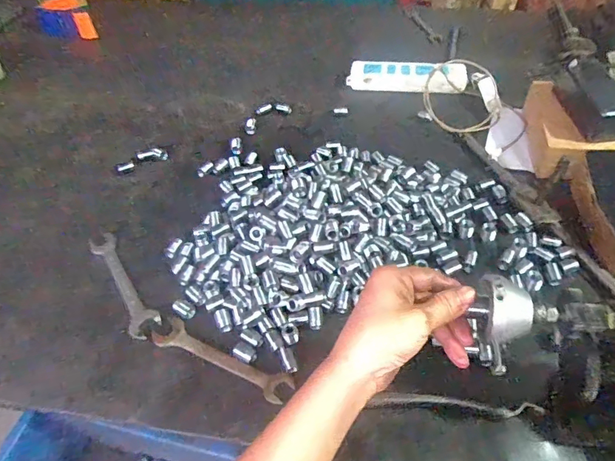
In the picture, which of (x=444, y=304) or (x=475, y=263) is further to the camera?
(x=475, y=263)

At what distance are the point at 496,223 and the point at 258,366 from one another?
1.198 ft

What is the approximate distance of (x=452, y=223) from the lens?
0.596 meters

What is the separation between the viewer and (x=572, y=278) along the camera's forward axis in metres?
0.536

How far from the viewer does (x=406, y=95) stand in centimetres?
79.9

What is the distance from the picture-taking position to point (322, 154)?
718mm

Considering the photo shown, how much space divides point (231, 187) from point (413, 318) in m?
0.416

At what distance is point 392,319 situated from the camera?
327 mm

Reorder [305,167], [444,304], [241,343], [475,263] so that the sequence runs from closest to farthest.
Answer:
[444,304]
[241,343]
[475,263]
[305,167]

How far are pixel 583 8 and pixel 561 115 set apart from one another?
1.104 meters

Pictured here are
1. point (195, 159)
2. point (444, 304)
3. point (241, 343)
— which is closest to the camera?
point (444, 304)

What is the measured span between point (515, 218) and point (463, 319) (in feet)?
1.022

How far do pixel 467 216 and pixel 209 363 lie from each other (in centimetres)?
38.6

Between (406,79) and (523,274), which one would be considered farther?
(406,79)

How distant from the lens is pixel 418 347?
319mm

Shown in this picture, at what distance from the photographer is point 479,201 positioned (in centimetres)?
62.5

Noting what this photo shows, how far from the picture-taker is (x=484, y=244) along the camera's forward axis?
0.579 m

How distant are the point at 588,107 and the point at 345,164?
1.173 feet

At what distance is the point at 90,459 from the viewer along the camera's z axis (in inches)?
24.53

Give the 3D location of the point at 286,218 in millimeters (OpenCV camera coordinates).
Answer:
(-27, -15, 568)

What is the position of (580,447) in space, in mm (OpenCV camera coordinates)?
(262, 209, 426)

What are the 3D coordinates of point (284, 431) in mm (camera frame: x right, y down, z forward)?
(-16, 139, 309)

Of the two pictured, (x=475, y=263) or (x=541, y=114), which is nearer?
(x=475, y=263)
